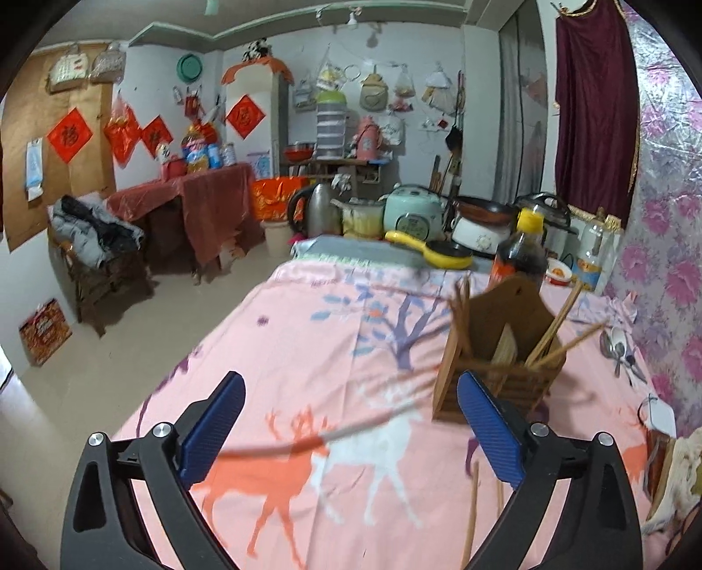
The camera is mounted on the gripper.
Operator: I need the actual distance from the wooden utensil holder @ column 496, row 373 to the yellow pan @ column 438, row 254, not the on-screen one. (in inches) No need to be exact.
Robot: ~21 inches
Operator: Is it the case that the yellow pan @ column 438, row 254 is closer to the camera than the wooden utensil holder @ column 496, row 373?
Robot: no
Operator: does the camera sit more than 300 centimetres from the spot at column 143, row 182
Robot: no
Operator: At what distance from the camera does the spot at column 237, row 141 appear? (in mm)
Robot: ~2032 millimetres
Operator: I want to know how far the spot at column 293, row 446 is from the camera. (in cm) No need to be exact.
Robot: ~29 centimetres
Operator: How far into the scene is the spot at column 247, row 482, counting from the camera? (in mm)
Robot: ~242 millimetres
